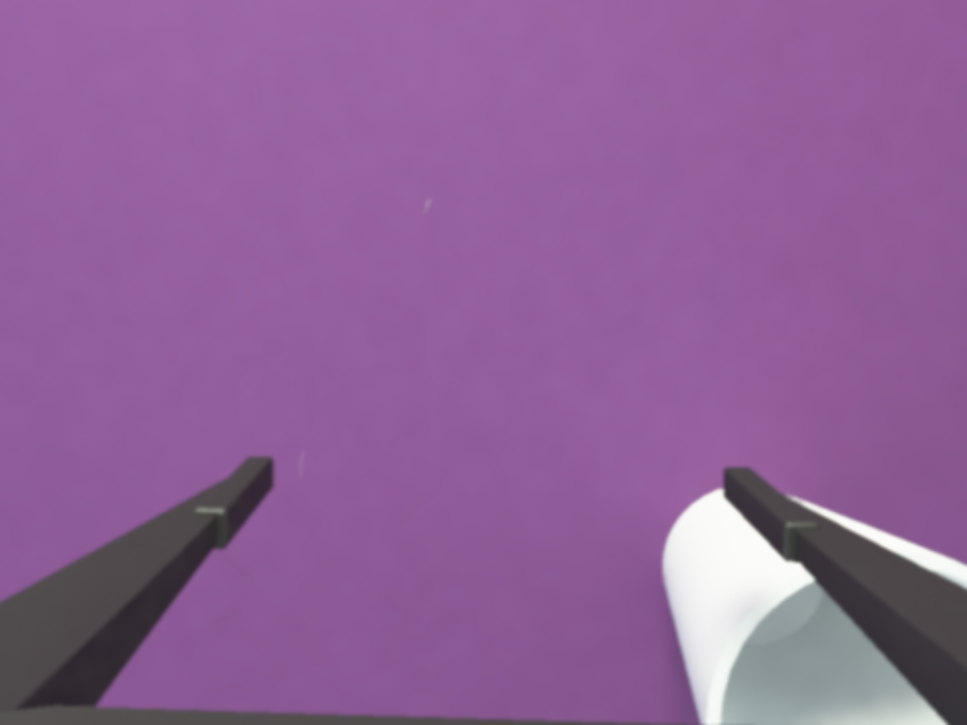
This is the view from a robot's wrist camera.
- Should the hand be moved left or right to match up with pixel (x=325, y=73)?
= left
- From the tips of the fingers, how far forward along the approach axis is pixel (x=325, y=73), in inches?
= 3.9
